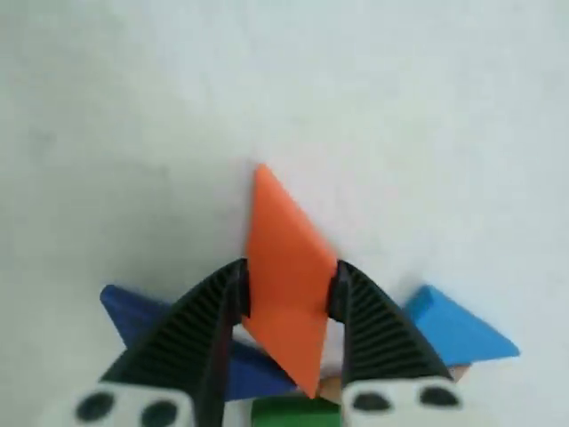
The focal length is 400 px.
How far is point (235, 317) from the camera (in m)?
0.110
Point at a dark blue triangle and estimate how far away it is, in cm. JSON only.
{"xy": [133, 311], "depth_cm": 11.6}
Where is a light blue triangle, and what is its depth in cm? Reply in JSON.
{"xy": [459, 328], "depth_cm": 11.8}
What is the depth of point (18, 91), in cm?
10.4
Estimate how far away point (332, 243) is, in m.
0.118
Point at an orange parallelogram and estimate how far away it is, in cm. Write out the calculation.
Pixel: (284, 228)
Opposite edges: (248, 275), (329, 285)
Size in pixels = sqrt((329 - 248)^2 + (285 - 275)^2) = 82 px
Actual size: about 2.4 cm
Distance = focal length * actual size / size in pixels = 400 * 2.4 / 82 = 11.7 cm
